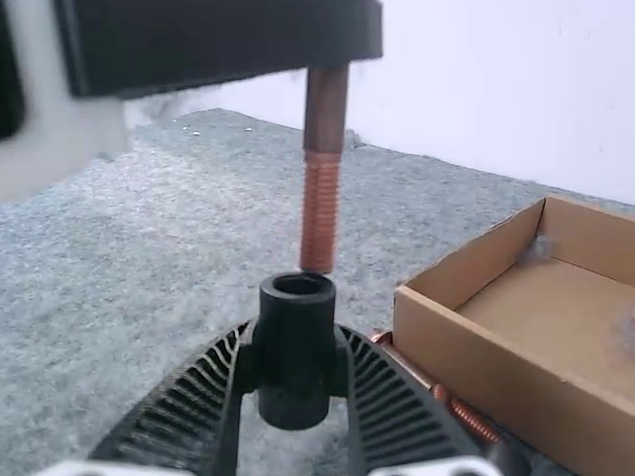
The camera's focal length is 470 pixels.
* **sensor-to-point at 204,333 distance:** 24.9 centimetres
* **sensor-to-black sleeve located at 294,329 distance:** 10.9 centimetres
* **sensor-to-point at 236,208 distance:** 38.7 centimetres
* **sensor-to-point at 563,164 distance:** 39.9 centimetres
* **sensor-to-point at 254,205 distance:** 39.0 centimetres
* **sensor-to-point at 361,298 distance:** 27.2 centimetres
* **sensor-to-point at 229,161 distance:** 48.9 centimetres
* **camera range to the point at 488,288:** 27.5 centimetres
